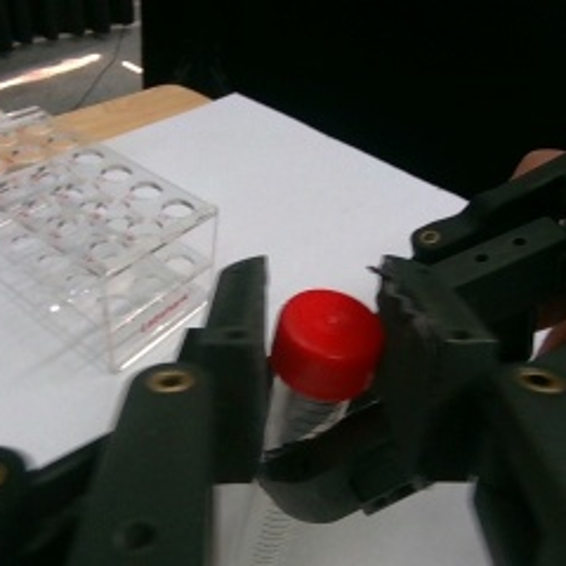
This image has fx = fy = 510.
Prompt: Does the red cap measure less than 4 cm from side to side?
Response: Yes

